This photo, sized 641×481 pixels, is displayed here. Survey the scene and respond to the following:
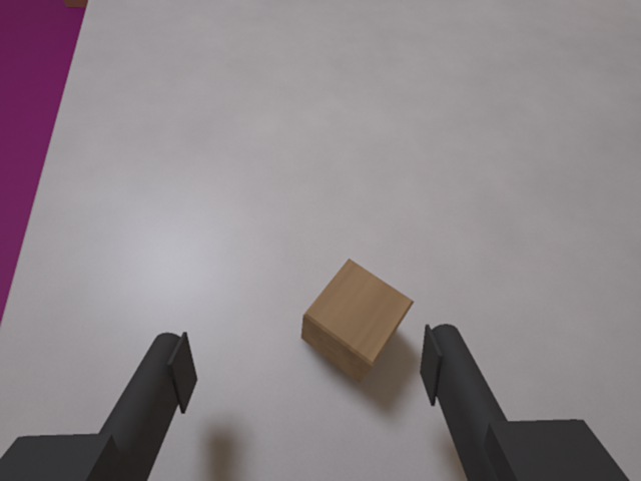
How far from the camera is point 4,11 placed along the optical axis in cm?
188.1

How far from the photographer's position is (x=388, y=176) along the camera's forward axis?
8.64 inches

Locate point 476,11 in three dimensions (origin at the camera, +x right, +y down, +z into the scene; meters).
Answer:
(0.142, -0.209, 0.334)

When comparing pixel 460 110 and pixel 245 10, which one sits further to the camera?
pixel 245 10

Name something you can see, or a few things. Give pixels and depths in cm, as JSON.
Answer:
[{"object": "block", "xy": [354, 319], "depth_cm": 13.8}]

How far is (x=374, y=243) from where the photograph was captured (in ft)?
0.636

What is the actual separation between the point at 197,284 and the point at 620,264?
0.732 feet

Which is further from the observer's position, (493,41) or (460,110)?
(493,41)

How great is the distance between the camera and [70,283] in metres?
0.170

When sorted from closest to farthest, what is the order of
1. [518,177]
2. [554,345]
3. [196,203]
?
[554,345]
[196,203]
[518,177]

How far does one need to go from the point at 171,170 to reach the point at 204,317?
9.2 centimetres

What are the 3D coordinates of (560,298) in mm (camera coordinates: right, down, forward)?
(121, 29, 185)

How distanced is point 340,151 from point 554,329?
5.88 inches

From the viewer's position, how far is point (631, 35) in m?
0.332

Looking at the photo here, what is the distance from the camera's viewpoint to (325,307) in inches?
5.50

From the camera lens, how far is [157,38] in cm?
27.6

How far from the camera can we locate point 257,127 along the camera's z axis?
0.233 m

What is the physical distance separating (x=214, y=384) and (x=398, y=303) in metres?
0.083
